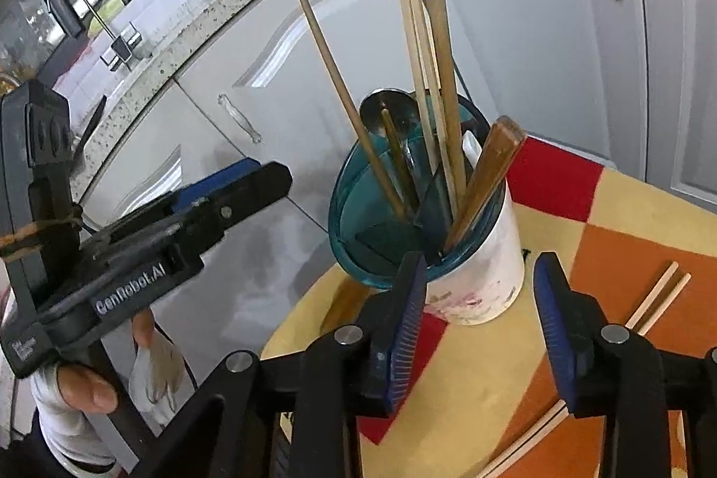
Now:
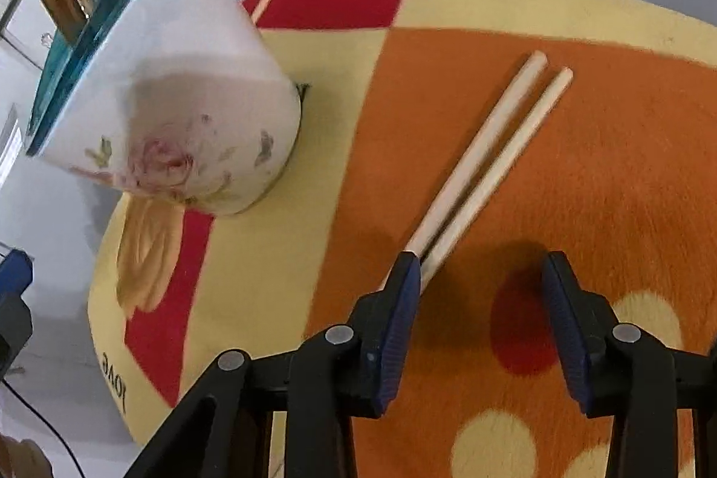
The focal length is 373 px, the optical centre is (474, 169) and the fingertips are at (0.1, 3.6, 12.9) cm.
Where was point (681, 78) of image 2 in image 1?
out of view
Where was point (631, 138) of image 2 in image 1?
[716, 317]
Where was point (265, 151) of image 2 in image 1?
[509, 295]
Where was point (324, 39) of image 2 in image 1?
[540, 219]
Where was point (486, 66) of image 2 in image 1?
[643, 264]
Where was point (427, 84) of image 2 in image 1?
[610, 270]
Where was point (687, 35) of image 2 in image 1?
out of view
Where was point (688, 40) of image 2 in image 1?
out of view
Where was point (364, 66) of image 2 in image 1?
[569, 248]
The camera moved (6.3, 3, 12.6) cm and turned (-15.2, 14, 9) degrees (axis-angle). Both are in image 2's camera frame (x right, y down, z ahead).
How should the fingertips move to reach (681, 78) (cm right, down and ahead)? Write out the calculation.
In image 1: out of view, so can't triangulate
Depth by eye: about 13.9 cm
Right of the camera: about 8.9 cm
Down from the camera: about -3.9 cm
Offset = (right, down, depth) - fingertips = (8.9, -3.9, 13.9) - (0.1, 3.6, 12.9) = (8.8, -7.5, 1.0) cm
Is that point where the fingertips would close? no
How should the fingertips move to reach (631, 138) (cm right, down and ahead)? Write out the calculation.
In image 1: (716, 317)
Lens distortion: too large to triangulate
Depth by eye: about 13.5 cm
Right of the camera: about 6.1 cm
Down from the camera: about -1.2 cm
Offset = (right, down, depth) - fingertips = (6.1, -1.2, 13.5) - (0.1, 3.6, 12.9) = (6.0, -4.8, 0.6) cm
Is that point where the fingertips would close? no
